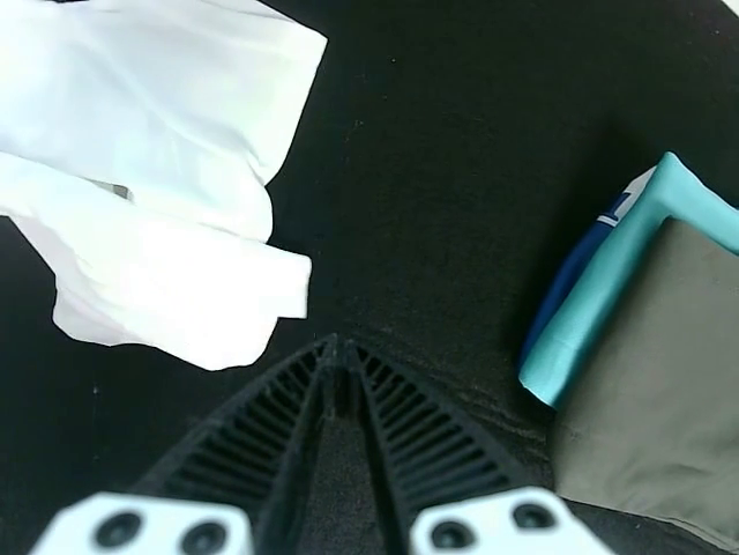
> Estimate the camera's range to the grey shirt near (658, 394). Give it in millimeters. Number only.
261
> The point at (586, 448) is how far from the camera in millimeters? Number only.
264
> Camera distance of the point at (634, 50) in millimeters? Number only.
320
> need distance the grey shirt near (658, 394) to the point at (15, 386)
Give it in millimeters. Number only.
326
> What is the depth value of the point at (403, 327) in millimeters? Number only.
298
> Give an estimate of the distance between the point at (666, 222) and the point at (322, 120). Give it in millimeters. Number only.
187
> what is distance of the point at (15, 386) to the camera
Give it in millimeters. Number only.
267
